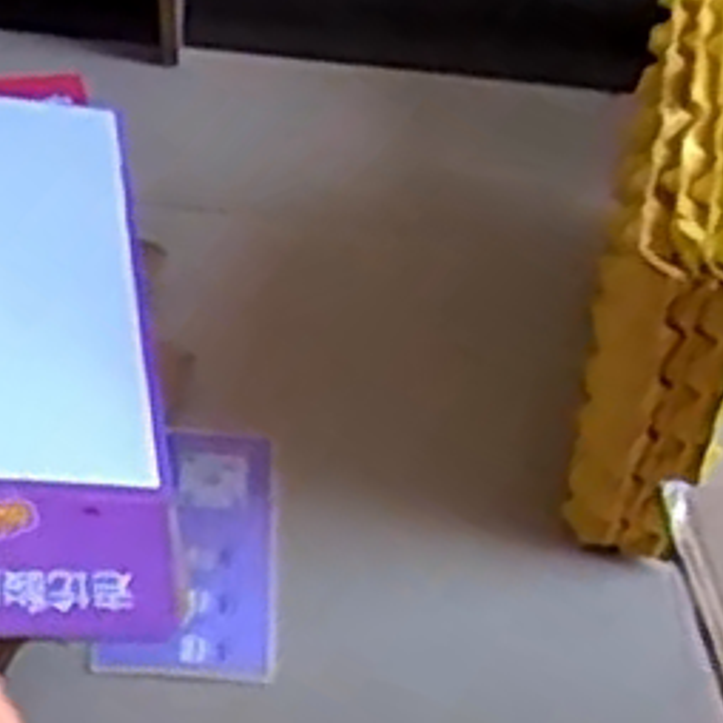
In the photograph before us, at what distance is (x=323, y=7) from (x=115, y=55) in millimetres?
212

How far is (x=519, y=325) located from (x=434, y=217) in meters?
0.123

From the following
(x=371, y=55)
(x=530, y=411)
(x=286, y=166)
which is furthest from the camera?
(x=371, y=55)

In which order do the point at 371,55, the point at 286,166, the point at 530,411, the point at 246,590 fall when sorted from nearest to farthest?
the point at 246,590 < the point at 530,411 < the point at 286,166 < the point at 371,55

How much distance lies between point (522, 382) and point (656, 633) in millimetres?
198

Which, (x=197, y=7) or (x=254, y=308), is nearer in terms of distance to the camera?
(x=254, y=308)

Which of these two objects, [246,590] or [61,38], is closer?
[246,590]

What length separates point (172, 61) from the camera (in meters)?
1.418

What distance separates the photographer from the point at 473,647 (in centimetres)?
121.6

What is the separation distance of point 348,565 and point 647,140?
413 mm

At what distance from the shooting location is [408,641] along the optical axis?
4.055 ft

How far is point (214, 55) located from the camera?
57.52 inches

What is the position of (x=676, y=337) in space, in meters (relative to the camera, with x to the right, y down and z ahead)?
(0.187, -0.016, 0.981)

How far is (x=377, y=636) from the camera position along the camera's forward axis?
1.244m

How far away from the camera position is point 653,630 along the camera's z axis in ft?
3.764

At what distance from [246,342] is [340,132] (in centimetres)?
20.9

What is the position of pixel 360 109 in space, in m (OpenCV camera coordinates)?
(0.000, -0.219, 1.383)

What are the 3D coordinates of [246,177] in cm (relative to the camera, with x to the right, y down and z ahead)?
(-9.9, -15.8, 136.5)

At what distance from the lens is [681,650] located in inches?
44.91

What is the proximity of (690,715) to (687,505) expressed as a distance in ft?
1.388

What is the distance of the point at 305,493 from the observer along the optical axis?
4.151 ft

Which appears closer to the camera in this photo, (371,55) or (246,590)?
(246,590)

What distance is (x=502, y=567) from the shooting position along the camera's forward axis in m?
1.191
